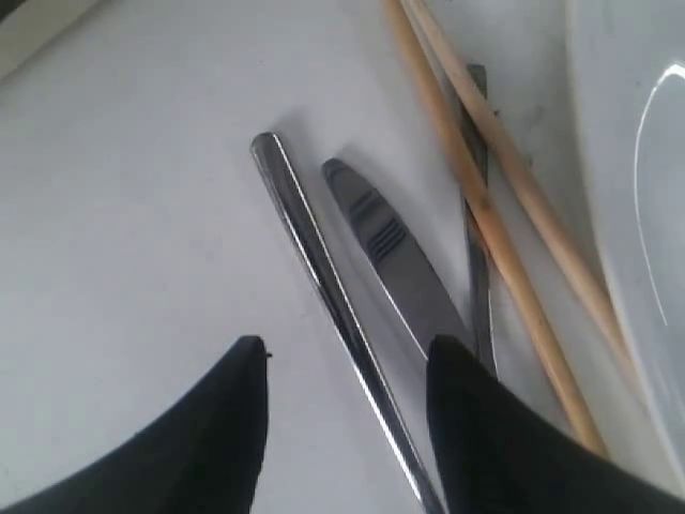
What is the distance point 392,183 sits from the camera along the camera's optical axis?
0.562 feet

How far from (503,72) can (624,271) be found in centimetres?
7.7

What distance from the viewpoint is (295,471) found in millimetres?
157

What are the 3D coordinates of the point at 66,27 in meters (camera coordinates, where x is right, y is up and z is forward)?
(-0.082, 0.062, 0.160)

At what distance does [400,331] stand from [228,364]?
0.254 feet

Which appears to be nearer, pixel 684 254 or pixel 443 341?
pixel 443 341

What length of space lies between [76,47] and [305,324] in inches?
4.29

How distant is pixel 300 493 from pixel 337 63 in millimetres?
133

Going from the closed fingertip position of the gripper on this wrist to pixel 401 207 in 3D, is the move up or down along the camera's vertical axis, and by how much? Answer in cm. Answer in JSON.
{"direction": "up", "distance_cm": 4.0}

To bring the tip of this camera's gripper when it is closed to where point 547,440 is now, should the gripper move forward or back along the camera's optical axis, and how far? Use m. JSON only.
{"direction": "back", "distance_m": 0.044}

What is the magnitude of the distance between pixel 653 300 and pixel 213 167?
0.488ft

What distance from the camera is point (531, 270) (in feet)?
0.575

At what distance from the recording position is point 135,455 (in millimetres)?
72

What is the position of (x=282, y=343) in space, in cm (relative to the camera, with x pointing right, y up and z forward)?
(-1.8, -3.3, 16.0)

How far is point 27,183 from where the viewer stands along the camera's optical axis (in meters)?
0.154

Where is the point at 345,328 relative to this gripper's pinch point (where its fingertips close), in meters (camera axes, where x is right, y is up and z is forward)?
(0.000, 0.002, 0.043)

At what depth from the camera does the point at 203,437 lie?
7.7 centimetres

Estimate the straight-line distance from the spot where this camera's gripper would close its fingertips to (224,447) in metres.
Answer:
0.043

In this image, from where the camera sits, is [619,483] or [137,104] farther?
[137,104]

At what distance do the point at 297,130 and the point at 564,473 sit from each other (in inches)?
4.99

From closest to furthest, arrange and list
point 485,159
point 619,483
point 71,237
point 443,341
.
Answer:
point 619,483 < point 443,341 < point 71,237 < point 485,159

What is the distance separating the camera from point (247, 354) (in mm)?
103

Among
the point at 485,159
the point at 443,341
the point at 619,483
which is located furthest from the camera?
the point at 485,159

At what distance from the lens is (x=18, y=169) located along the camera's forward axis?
154 millimetres

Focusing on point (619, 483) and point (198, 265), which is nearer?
point (619, 483)

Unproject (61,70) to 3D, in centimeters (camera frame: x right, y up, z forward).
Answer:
(-8.4, 4.9, 15.9)

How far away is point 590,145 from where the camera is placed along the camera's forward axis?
17.9 centimetres
